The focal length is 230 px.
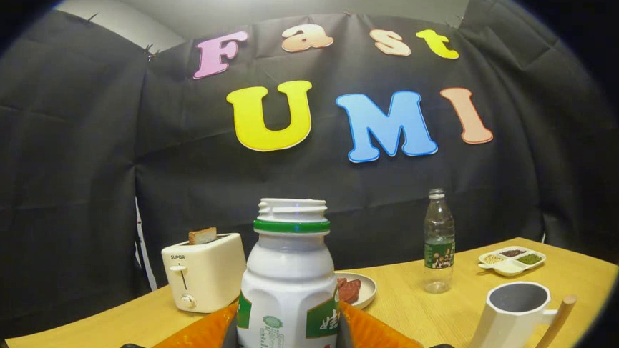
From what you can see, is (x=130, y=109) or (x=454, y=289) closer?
(x=454, y=289)

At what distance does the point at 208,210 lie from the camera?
763 mm

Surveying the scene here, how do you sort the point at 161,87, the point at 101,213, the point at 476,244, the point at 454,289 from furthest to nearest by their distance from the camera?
the point at 161,87 > the point at 476,244 > the point at 101,213 > the point at 454,289

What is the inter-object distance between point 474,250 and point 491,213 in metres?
0.306

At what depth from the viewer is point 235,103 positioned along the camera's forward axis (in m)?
0.851

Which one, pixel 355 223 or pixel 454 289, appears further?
pixel 355 223

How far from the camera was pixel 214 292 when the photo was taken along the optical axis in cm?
34.1

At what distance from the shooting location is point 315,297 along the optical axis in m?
0.089

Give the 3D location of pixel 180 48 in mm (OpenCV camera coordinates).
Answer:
(-642, -810, 934)

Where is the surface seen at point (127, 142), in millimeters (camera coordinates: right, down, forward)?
(-741, -190, 758)

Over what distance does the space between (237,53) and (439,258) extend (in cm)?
114.2

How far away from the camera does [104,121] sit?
630 mm

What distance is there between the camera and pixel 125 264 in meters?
0.611

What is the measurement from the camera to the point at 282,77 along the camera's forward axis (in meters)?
0.877

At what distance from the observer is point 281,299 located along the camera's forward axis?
0.279ft

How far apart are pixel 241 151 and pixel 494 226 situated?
1.043m

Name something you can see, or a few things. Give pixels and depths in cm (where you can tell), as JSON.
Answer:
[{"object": "small white divided dish", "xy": [512, 259]}, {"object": "white faceted cup", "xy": [512, 323]}, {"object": "round plate", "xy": [366, 291], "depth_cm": 34.9}, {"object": "orange ribbed mat", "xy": [383, 338], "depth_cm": 7.8}, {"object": "white plastic juice bottle", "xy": [288, 316], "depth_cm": 8.2}, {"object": "cream toaster", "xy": [204, 273], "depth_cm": 34.4}]

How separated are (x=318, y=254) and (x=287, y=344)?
5.2 centimetres
